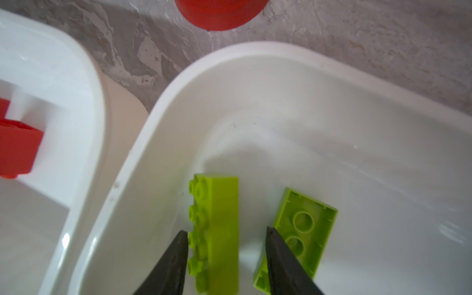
Question: Which way should you move, and how far in each direction, so you point directly at the green brick at 222,204?
Answer: Shift 0.2 in left and 0.6 in up.

Question: What is the depth gap between the gripper fingertips and the green brick at 222,204, along the approach direction only?
Answer: 0.4 in forward.

